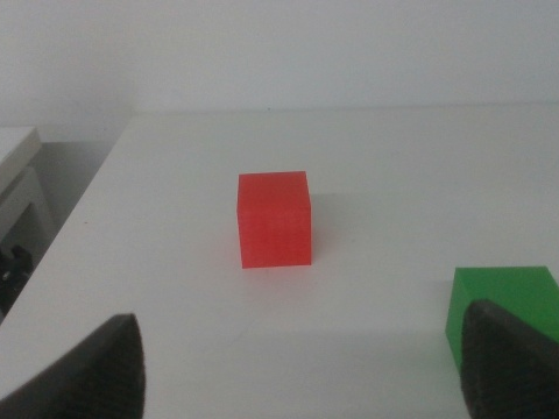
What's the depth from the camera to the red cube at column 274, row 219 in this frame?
14.1 inches
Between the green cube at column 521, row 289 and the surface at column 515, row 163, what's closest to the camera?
The green cube at column 521, row 289
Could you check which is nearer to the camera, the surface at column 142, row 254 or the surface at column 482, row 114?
The surface at column 142, row 254
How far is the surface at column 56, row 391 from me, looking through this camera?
3.3 inches
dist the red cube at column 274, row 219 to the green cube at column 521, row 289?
6.2 inches
